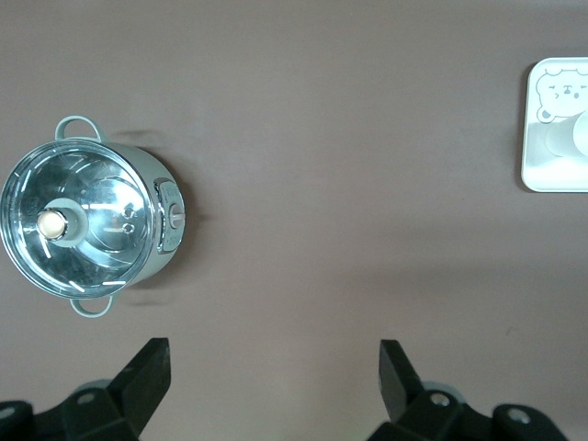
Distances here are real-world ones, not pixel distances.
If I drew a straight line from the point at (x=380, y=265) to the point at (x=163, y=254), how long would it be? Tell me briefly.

Approximately 14.7 inches.

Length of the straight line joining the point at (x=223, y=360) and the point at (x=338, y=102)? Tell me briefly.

roughly 20.5 inches

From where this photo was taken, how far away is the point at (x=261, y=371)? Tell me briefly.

That's 26.7 inches.

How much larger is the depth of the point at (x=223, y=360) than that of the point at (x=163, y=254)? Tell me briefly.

It's 4.0 inches deeper.

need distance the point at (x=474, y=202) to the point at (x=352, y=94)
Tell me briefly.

About 11.3 inches, straight-line.

